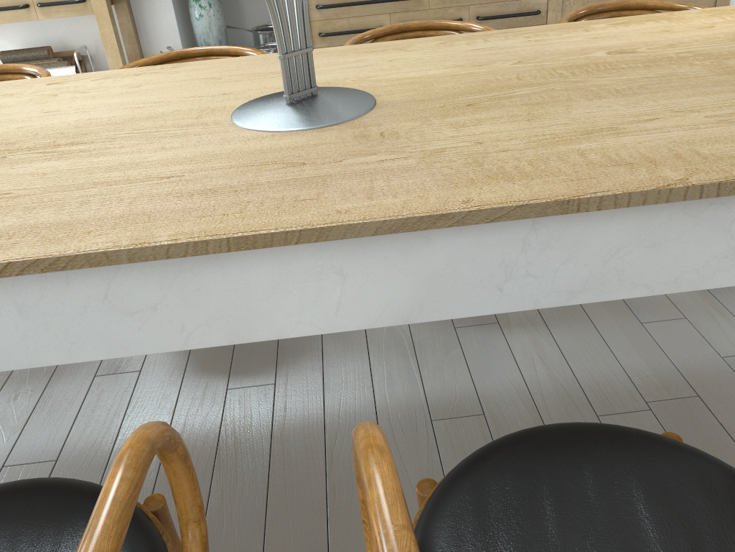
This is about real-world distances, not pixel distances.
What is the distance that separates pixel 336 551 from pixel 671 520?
74cm

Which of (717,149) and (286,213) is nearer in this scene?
(286,213)

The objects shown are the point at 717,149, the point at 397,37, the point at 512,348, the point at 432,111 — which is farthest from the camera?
the point at 397,37

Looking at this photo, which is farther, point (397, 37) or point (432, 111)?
point (397, 37)

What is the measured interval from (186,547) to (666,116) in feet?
2.92

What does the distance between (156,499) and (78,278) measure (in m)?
0.31

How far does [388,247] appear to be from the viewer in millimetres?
811

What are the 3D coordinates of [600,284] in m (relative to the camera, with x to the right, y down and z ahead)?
(0.32, 0.04, 0.87)

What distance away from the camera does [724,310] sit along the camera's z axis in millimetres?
1839

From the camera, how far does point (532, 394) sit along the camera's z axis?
1604 millimetres

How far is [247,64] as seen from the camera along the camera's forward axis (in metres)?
1.53

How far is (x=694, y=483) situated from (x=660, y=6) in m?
1.94

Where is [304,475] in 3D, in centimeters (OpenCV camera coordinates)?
(-14, 49, 144)

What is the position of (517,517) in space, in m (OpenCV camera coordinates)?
(0.17, 0.30, 0.73)

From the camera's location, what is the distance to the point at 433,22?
87.0 inches

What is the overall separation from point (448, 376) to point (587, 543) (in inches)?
39.2

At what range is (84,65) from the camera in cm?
425

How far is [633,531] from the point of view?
70 centimetres

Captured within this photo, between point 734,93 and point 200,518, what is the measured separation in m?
1.01

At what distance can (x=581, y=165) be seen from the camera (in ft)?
2.71

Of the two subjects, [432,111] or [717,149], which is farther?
[432,111]

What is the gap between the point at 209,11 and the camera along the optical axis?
423cm

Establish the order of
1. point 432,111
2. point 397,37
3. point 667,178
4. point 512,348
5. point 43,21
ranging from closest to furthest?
point 667,178
point 432,111
point 512,348
point 397,37
point 43,21
